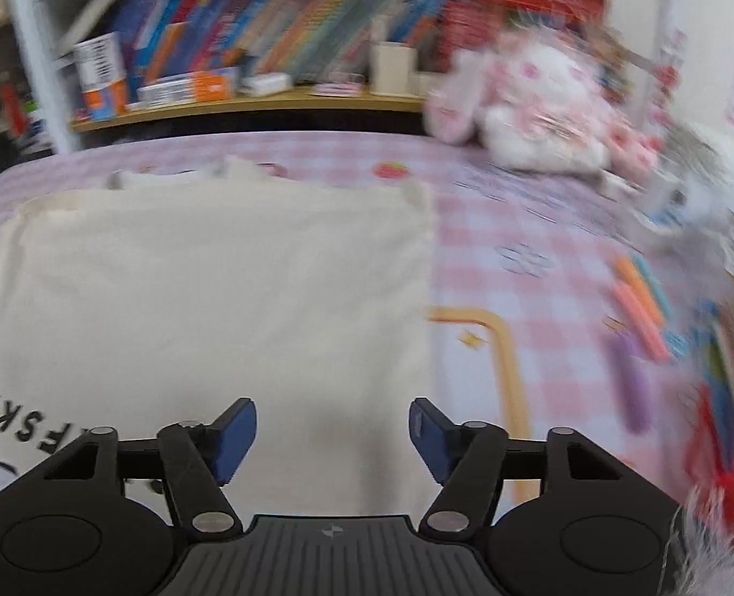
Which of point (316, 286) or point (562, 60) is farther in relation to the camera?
point (562, 60)

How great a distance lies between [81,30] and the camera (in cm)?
40.2

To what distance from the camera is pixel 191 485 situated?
0.204 ft

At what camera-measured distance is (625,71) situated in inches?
16.00

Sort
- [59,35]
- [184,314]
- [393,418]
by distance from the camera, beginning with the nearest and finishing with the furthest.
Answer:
[393,418] → [184,314] → [59,35]

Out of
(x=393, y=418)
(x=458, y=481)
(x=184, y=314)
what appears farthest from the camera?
(x=184, y=314)

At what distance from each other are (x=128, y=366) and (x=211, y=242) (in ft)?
0.43

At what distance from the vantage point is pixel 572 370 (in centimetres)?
23.5

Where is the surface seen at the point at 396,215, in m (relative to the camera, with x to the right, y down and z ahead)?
(0.026, -0.071, 0.340)

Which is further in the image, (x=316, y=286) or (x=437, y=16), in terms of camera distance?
(x=437, y=16)

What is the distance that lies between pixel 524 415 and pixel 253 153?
402 millimetres

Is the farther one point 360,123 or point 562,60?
point 360,123

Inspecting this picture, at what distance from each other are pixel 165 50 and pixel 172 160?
0.23 meters

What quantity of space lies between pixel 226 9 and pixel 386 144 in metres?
0.32

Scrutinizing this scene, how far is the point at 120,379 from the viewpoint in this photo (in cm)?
21.6

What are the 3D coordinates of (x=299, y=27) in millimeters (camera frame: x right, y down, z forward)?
(-85, -388, 470)

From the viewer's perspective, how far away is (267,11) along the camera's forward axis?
44.7 cm

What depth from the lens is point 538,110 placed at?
0.37 m

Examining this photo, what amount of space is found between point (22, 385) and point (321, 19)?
557 millimetres

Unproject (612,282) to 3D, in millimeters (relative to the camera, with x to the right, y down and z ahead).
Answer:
(213, -15, 298)

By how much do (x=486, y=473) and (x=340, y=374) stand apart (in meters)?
0.16

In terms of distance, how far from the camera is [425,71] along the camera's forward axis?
484 millimetres

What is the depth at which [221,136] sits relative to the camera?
1.602 feet
